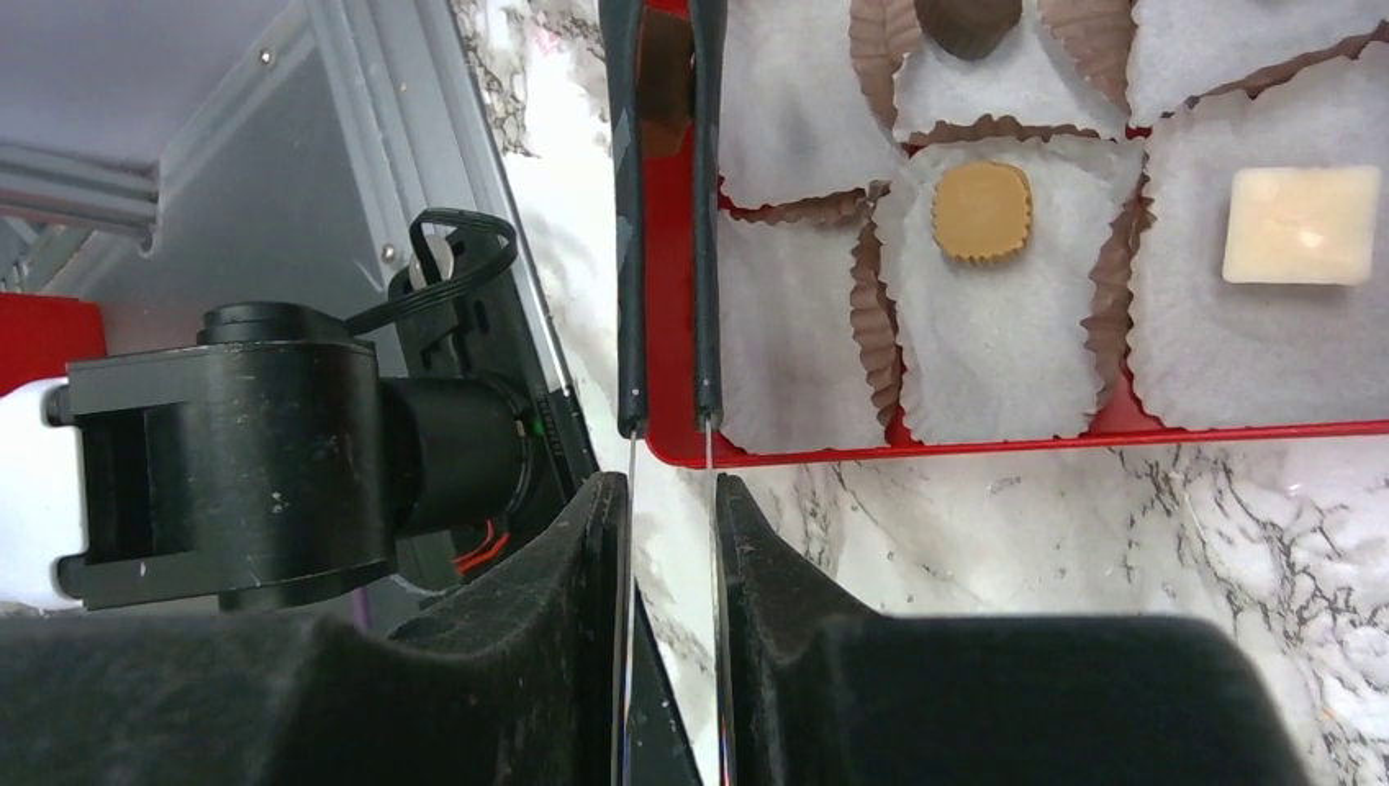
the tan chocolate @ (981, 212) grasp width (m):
0.026
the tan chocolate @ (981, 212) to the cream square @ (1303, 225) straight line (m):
0.072
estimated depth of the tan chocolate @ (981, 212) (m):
0.199
